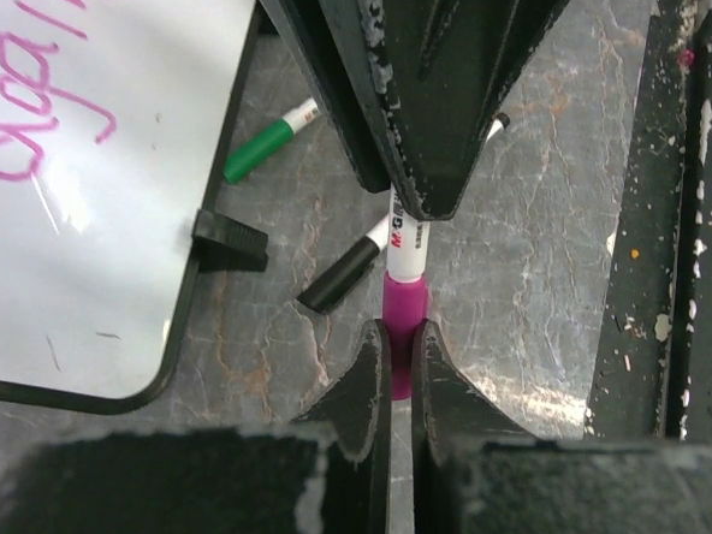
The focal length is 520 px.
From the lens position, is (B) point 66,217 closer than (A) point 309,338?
Yes

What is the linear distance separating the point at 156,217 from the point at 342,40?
6.07 inches

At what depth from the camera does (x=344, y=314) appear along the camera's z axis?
0.761ft

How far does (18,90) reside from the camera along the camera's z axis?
195 mm

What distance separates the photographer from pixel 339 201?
0.26 metres

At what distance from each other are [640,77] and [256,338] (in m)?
0.25

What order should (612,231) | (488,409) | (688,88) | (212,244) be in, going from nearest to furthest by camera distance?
(488,409) → (212,244) → (612,231) → (688,88)

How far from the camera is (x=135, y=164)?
0.712 feet

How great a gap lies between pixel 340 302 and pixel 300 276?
0.02 meters

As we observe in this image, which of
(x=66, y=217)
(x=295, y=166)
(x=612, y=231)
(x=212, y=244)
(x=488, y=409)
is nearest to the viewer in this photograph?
(x=488, y=409)

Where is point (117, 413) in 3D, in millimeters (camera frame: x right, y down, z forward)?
(-83, 52, 192)

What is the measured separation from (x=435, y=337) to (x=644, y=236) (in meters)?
0.18

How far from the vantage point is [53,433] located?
0.726 ft

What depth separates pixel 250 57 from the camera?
0.27 meters

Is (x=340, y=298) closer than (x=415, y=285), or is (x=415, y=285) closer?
(x=415, y=285)

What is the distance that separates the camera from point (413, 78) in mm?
90

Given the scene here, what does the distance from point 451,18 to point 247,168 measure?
0.19 metres

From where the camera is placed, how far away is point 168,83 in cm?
23.6

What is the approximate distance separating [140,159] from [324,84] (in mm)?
142

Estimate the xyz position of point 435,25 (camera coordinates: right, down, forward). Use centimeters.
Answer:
(1.4, -4.1, 8.7)

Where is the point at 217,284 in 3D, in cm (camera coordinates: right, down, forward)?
(-6.2, 0.8, 24.3)

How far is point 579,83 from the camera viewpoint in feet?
0.91

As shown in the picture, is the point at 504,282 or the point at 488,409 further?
the point at 504,282
